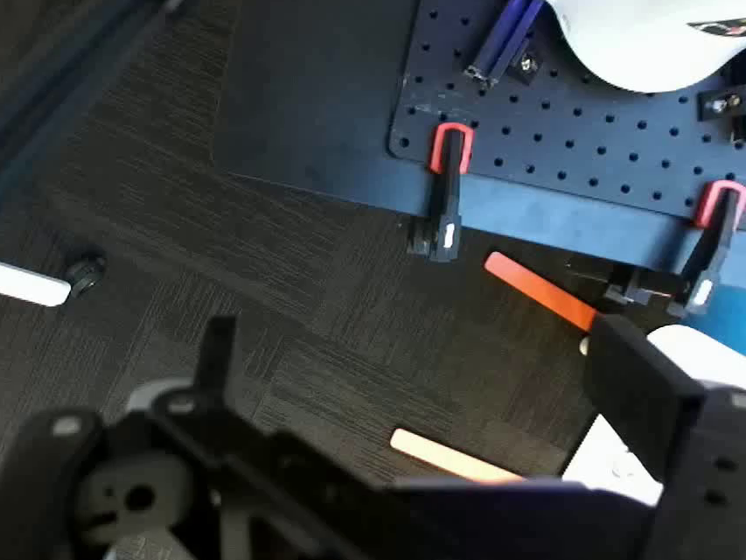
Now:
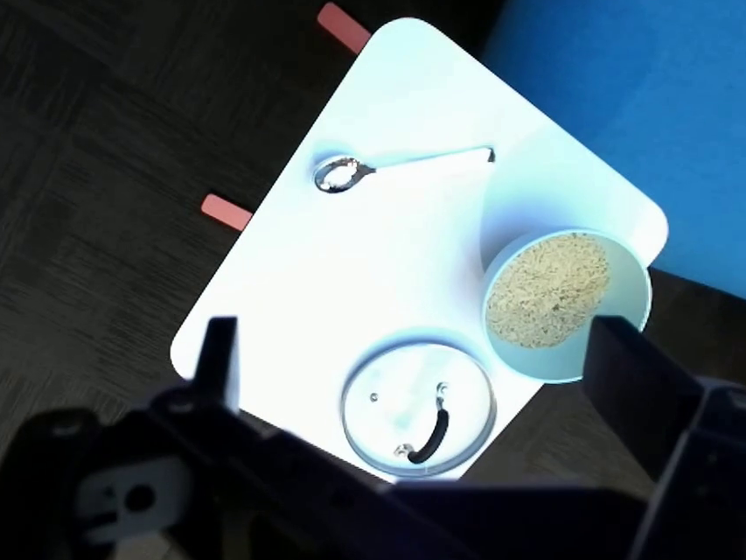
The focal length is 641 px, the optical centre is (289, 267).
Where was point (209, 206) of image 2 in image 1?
[398, 440]
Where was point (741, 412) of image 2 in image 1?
on the gripper
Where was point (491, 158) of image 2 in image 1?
out of view
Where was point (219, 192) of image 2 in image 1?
[405, 425]
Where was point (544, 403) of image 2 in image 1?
out of view
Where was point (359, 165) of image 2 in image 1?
hidden
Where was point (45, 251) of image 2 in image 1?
hidden
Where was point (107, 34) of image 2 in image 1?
[300, 297]
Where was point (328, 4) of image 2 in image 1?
[494, 254]
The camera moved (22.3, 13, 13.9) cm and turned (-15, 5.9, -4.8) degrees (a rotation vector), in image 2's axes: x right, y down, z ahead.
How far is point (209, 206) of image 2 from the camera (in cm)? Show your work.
In image 1: (398, 440)
Lens distortion: small
Without the rotation = (398, 440) rotated by (15, -5.9, 4.8) degrees = (321, 273)
Disparity in x = 321 − 209 = 112 px
Pixels from centre = 321 − 289 = 32 px
Depth = (focal length × move right − pixels from centre × move ahead) / disparity = (641 × 22.3 − 32 × 13.9) / 112 = (14294.3 − 444.8) / 112 = 13849.5 / 112 = 123.7 cm
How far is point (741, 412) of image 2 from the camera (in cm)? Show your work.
In image 1: it moves with the camera, so can't triangulate
Depth ≈ 11.1 cm
